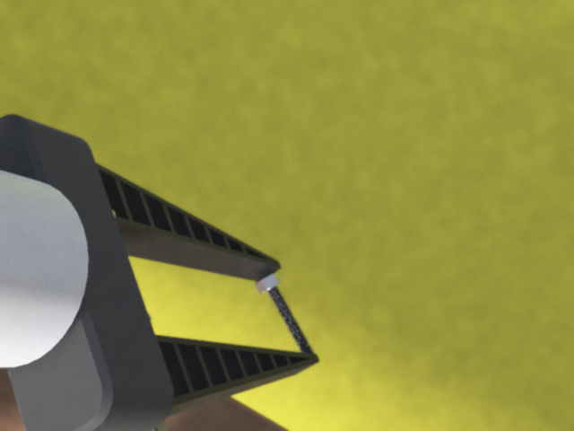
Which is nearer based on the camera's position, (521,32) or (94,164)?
(94,164)

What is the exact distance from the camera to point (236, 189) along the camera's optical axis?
1643 mm

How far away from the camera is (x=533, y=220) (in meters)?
1.616

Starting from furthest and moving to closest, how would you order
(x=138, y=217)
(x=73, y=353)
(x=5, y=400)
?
(x=5, y=400), (x=138, y=217), (x=73, y=353)

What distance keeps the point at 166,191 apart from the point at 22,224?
142.6cm

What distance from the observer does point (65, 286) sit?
0.786ft

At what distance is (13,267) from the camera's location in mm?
224

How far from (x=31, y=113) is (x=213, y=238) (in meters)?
1.391

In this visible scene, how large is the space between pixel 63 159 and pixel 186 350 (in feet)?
0.233

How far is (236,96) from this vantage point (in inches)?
65.69

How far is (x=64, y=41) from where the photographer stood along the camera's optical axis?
5.563ft

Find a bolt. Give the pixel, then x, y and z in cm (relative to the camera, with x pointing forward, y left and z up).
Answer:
(271, 286), at (38.6, 0.6, -2.8)

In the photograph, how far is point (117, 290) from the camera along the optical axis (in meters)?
0.266

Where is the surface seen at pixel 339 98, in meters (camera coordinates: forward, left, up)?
(1.661, -0.089, 0.199)

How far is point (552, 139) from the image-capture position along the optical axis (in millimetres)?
1636

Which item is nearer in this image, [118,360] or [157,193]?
[118,360]

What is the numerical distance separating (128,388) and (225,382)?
0.062m

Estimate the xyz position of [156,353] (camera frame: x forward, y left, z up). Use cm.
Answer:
(26.6, 3.6, -3.8)
